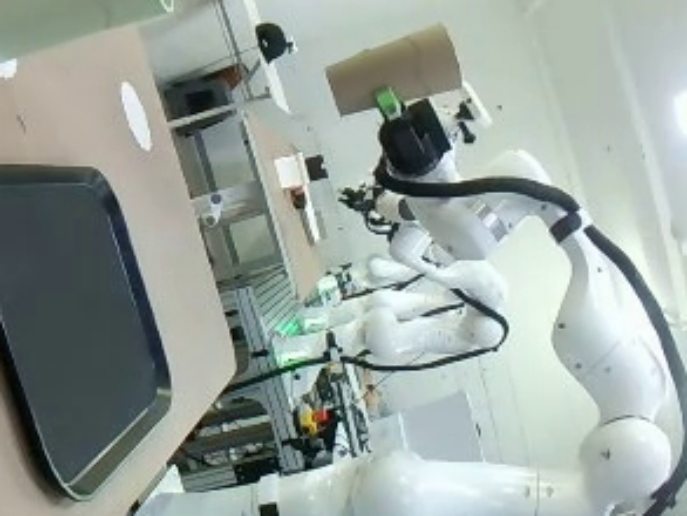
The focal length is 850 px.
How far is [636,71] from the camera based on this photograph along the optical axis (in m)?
4.69

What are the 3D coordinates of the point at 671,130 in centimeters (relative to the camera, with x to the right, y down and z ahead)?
(182.4, -73.6, 447.7)

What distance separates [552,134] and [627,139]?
78.4 cm

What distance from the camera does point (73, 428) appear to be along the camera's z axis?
647mm

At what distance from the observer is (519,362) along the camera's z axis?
16.473 ft

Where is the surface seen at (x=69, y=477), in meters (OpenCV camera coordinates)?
(-0.204, 0.164, 0.601)

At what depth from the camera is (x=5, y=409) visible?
54.1cm

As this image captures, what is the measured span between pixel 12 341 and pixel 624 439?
0.79 metres

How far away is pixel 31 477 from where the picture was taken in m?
0.55

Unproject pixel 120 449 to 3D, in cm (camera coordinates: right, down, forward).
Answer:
(-19.7, 17.0, 72.8)

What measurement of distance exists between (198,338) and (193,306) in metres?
0.06

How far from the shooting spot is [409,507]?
1.01m

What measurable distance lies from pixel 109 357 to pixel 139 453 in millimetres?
98

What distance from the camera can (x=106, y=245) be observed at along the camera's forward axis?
881 mm

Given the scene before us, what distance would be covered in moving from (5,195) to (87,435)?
0.691 ft

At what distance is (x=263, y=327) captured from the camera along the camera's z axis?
230.9 cm

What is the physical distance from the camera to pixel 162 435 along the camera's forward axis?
884mm
